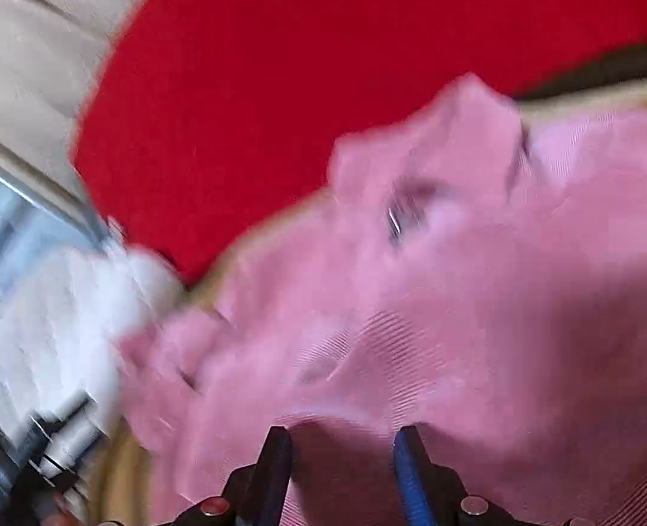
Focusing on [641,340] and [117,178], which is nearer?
[641,340]

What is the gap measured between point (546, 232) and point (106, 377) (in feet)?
2.11

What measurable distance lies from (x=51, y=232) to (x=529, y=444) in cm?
138.8

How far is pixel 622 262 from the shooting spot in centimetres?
11.3

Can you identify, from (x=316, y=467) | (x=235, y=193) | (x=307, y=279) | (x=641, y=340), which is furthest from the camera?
(x=235, y=193)

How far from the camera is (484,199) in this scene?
0.633 ft

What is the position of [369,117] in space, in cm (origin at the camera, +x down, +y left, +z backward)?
(-17.2, -5.1, -40.5)

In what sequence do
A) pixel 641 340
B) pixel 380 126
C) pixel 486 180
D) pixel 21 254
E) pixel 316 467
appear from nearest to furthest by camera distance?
1. pixel 641 340
2. pixel 316 467
3. pixel 486 180
4. pixel 380 126
5. pixel 21 254

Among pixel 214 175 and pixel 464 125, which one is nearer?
pixel 464 125

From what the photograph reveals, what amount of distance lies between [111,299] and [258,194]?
33.7 cm

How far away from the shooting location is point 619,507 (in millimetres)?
66

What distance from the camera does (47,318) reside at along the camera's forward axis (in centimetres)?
67.5

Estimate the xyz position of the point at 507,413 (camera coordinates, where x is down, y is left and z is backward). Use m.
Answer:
(0.049, -0.064, -0.107)

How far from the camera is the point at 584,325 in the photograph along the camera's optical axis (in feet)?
0.35

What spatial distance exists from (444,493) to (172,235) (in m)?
0.70

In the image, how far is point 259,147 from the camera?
51.0cm

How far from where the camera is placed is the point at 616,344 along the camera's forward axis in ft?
0.31

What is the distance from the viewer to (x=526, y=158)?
19.4 cm

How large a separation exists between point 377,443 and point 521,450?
5.4 centimetres

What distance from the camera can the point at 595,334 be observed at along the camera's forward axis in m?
0.10

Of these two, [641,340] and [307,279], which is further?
[307,279]

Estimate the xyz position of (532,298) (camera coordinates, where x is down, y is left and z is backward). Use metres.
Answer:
(0.011, -0.081, -0.127)

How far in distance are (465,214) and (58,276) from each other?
92.4 centimetres
